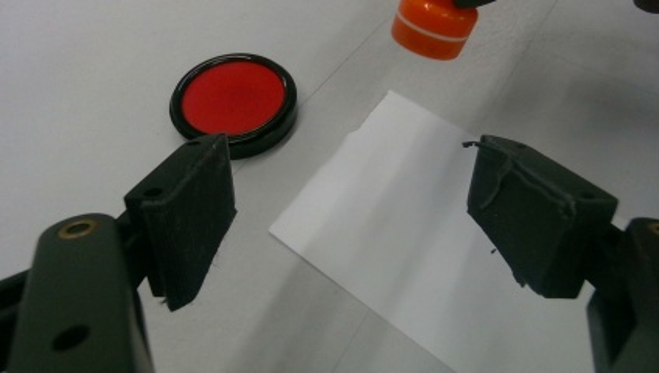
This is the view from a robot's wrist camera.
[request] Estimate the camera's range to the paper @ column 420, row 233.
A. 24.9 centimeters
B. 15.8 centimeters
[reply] B. 15.8 centimeters
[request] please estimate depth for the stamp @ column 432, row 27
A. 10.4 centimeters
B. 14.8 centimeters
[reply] A. 10.4 centimeters
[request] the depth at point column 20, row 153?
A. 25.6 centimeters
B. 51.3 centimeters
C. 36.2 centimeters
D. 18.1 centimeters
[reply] D. 18.1 centimeters
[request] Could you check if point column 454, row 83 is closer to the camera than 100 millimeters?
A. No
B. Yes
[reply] A. No
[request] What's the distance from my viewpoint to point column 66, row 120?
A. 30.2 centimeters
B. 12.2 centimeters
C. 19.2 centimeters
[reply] C. 19.2 centimeters
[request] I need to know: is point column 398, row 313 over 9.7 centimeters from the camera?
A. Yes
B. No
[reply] A. Yes
